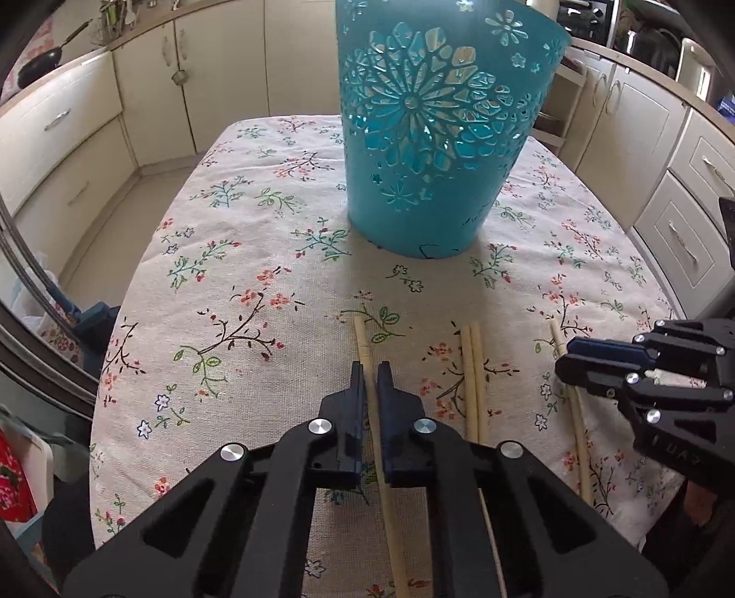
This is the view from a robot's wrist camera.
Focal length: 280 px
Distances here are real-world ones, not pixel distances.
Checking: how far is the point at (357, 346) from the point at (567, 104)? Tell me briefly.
About 116.2 cm, straight-line.
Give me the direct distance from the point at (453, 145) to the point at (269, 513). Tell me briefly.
approx 14.3 cm
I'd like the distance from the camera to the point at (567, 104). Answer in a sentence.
It's about 64.4 cm away.
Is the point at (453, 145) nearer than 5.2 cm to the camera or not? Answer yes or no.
No
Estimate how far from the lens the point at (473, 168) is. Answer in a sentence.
The camera is 12.0 cm from the point at (473, 168).
